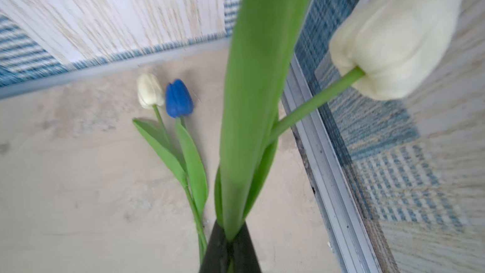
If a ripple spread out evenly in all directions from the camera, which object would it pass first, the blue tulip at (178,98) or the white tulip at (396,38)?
The white tulip

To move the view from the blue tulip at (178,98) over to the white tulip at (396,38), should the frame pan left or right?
Right

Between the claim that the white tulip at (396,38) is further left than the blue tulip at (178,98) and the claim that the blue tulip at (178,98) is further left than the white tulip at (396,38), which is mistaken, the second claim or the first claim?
The first claim

